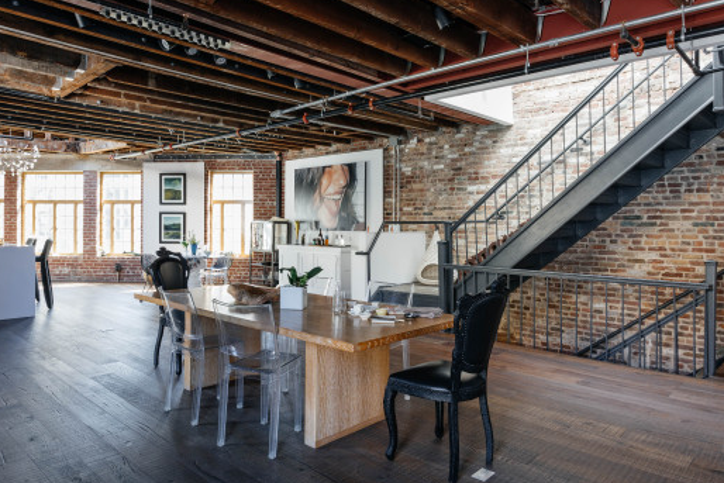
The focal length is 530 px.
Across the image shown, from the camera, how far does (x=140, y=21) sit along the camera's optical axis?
3.60m

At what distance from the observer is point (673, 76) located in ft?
20.8

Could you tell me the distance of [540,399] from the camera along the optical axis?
4082 millimetres

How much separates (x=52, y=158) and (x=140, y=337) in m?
8.08

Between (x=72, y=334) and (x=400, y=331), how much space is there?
188 inches

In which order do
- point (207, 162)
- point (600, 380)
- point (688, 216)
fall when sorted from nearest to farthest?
1. point (600, 380)
2. point (688, 216)
3. point (207, 162)

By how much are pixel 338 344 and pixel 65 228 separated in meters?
11.6

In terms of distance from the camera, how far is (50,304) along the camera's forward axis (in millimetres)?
7862

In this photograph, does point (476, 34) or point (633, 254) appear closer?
point (476, 34)

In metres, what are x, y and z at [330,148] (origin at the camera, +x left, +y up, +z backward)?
(0.61, 1.74, -9.91)

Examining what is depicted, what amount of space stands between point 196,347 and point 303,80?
10.6ft

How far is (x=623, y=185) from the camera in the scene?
5.74 meters

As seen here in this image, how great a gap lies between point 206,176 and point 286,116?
17.2 ft

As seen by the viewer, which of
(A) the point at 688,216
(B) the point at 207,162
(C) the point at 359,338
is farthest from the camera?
(B) the point at 207,162

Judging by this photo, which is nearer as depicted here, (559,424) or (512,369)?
(559,424)

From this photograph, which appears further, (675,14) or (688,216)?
(688,216)

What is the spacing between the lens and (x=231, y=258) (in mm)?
11071

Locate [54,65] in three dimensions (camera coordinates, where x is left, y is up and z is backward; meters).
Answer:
(2.98, 1.70, -4.91)

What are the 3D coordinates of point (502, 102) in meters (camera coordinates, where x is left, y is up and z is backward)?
(-1.89, 1.90, -7.36)

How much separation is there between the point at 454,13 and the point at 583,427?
2.90m

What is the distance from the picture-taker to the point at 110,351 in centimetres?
526

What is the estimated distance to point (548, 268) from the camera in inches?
297

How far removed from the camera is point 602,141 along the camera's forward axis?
684 cm
